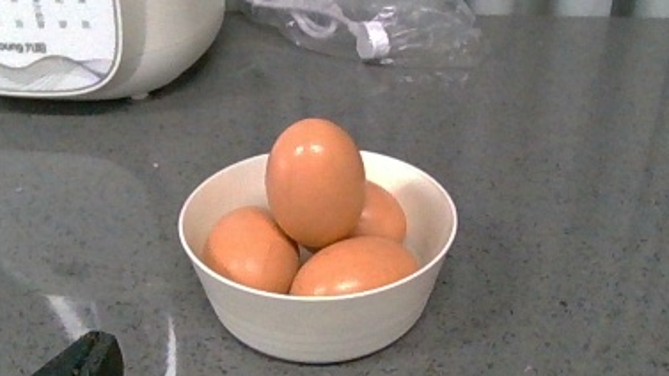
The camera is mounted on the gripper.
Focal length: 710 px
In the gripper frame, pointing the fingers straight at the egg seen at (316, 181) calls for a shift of 1.7 cm left and 6.8 cm down.
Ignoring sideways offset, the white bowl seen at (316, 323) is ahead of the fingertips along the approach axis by 13.1 cm.
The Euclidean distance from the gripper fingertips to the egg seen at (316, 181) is 18.5 cm.
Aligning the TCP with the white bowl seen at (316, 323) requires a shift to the left.
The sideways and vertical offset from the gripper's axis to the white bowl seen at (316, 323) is 1.6 cm left and 10.6 cm down.
